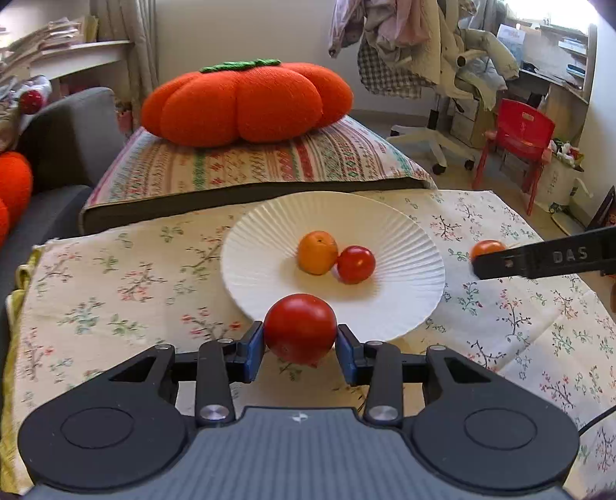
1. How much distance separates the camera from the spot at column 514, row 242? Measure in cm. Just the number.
36.2
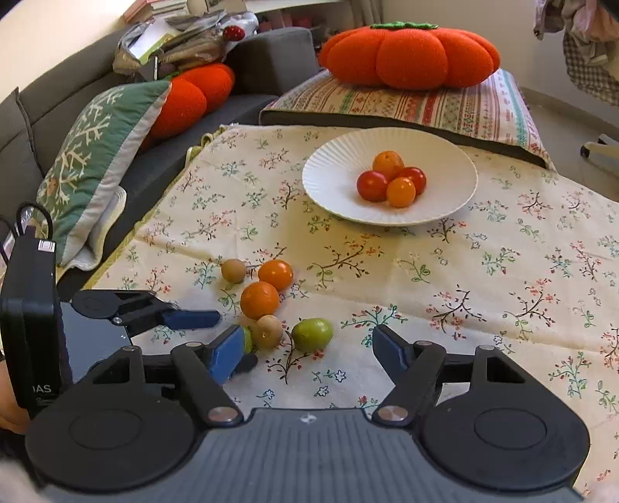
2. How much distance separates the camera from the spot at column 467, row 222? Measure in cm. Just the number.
29.7
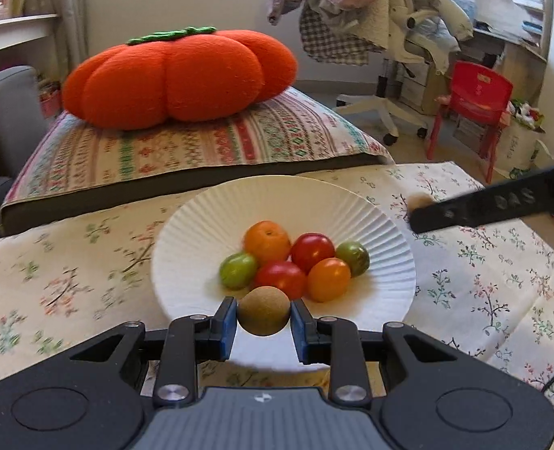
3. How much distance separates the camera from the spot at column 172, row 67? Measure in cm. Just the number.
30.1
